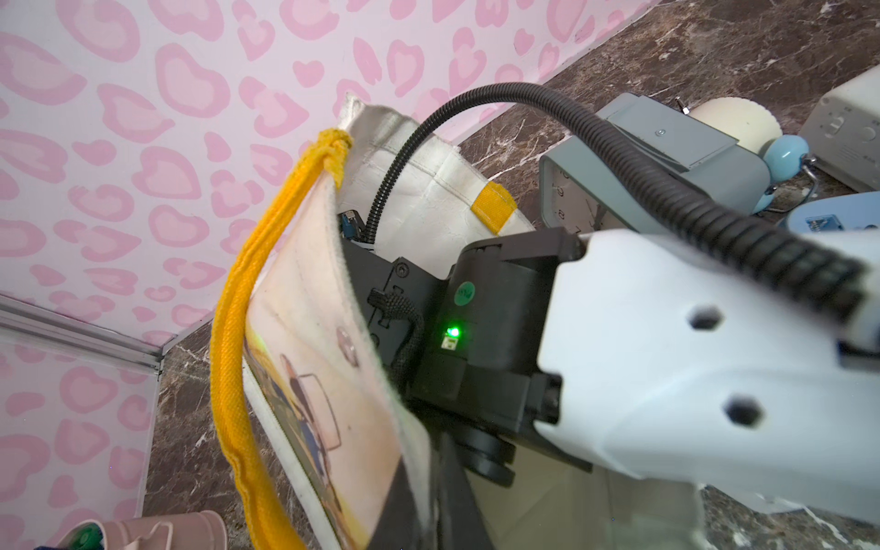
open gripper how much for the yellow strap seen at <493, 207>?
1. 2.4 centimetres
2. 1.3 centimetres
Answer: 1
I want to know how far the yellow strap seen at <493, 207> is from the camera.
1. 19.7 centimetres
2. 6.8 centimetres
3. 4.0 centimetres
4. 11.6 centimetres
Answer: 1
